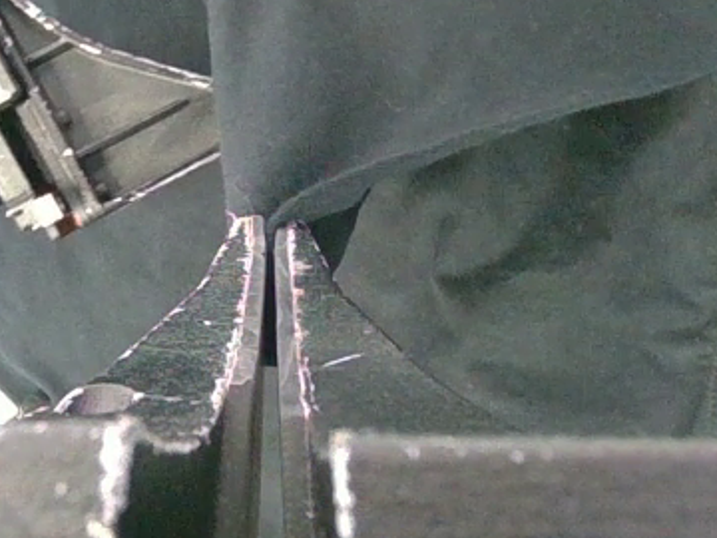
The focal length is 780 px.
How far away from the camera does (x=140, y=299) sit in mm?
294

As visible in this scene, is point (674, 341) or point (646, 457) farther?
point (674, 341)

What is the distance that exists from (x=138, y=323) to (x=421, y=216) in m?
0.132

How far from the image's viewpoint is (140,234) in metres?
0.288

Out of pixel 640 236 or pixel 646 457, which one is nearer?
pixel 646 457

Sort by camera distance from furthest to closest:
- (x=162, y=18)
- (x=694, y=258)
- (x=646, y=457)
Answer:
(x=162, y=18) → (x=694, y=258) → (x=646, y=457)

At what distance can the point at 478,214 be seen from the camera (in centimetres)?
21.8

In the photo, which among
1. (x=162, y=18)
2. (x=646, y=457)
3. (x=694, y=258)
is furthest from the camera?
(x=162, y=18)

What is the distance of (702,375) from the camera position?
0.205m

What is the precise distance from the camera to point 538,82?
0.219 metres

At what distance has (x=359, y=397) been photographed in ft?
0.246

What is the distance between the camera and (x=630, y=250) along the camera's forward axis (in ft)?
0.675

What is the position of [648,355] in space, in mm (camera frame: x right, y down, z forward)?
(75, 23, 209)

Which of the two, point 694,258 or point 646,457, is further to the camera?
point 694,258

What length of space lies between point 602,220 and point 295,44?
97 mm

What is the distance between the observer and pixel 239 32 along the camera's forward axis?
219 mm

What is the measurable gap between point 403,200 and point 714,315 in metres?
0.086

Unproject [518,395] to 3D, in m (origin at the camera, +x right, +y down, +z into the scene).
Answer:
(0.044, 0.036, 0.222)

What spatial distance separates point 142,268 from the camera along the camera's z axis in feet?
0.954

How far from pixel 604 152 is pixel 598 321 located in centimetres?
4.5

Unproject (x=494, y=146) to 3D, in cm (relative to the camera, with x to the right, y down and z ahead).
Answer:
(3.6, -3.3, 21.4)
